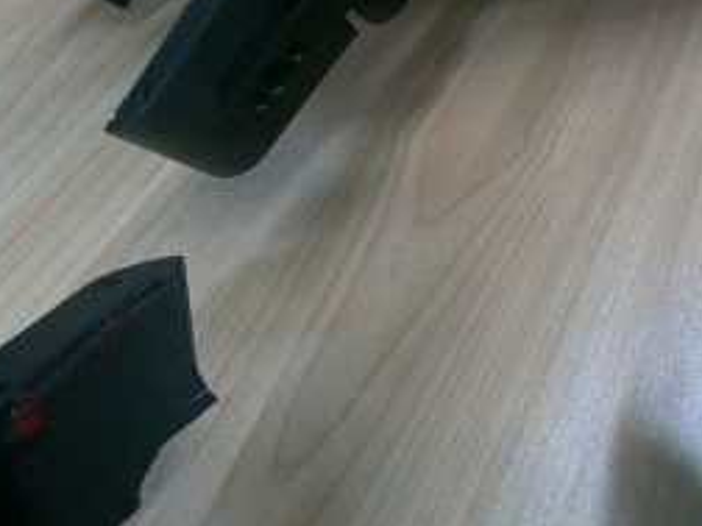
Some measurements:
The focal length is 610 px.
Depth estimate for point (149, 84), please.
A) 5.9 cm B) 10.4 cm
B
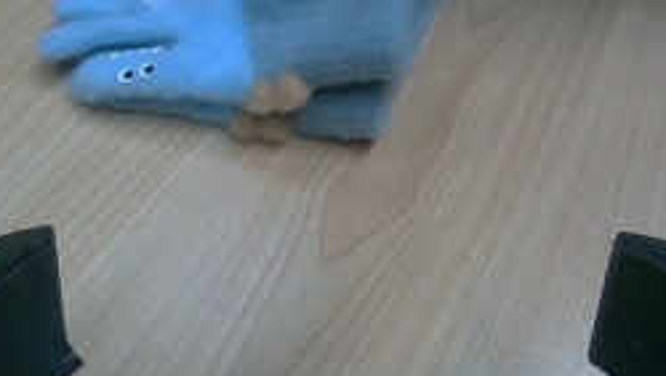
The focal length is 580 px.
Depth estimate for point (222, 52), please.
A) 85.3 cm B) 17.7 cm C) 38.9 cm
B
